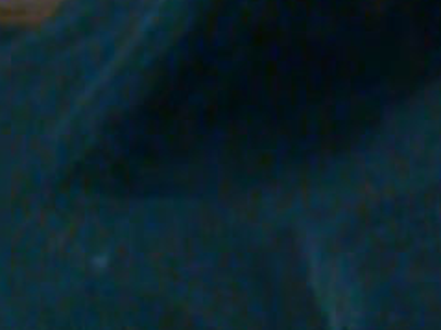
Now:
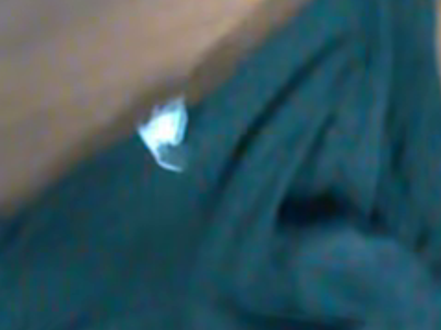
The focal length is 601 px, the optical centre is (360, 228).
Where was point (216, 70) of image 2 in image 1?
out of view
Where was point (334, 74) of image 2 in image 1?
out of view
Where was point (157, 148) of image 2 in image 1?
out of view
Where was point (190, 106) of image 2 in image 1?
out of view
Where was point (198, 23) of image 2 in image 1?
out of view
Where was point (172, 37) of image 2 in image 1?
out of view
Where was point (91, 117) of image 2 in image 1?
out of view
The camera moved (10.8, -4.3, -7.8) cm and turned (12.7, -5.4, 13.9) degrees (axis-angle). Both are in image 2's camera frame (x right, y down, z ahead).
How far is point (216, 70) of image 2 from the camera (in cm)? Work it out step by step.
Match in image 1: out of view, so can't triangulate
Depth by eye ≈ 27.9 cm
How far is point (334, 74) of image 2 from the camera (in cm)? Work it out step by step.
Match in image 1: out of view, so can't triangulate
Depth by eye ≈ 26.1 cm
